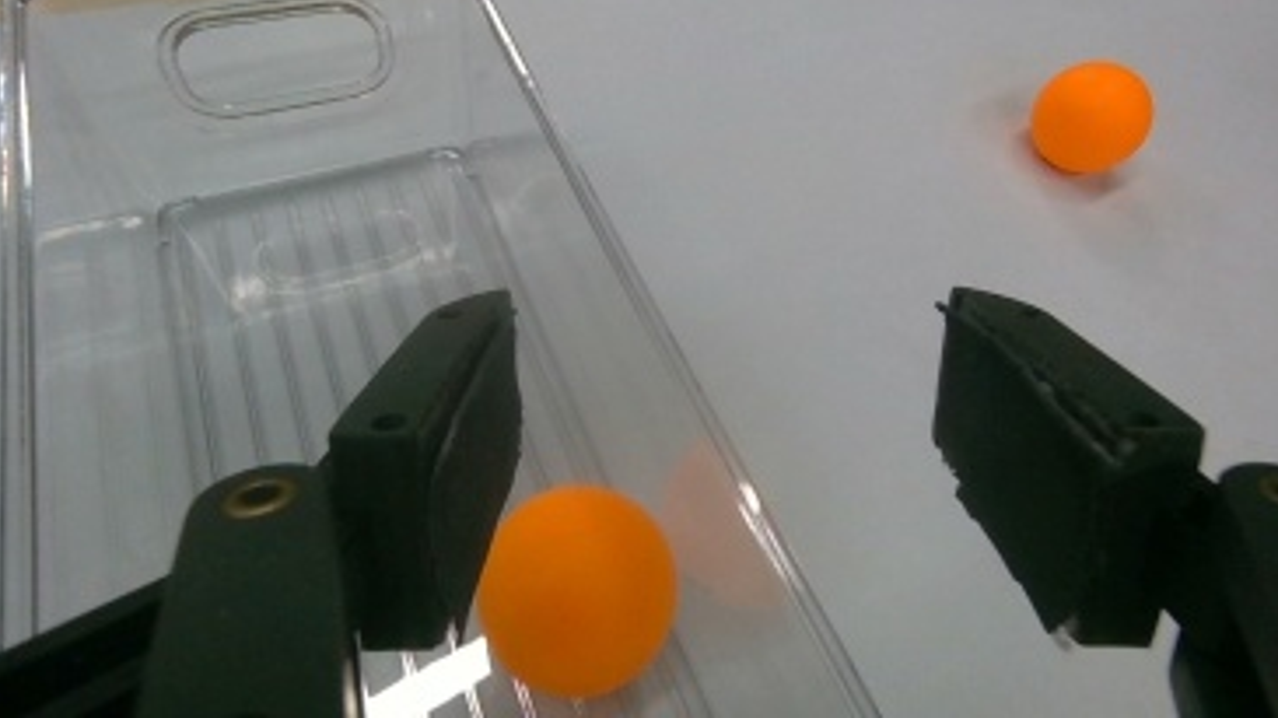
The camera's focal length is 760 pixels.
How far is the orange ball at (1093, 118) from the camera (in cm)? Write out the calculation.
Physical span ≈ 3.8 cm
Endpoints: (1068, 68), (1115, 162)
Span in pixels = √((1115 − 1068)² + (162 − 68)²) = 105 px
Depth = focal length × physical span / span in pixels = 760 × 3.8 / 105 = 27.5 cm
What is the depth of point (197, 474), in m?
0.182
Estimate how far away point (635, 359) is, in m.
0.216
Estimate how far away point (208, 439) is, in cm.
18.7
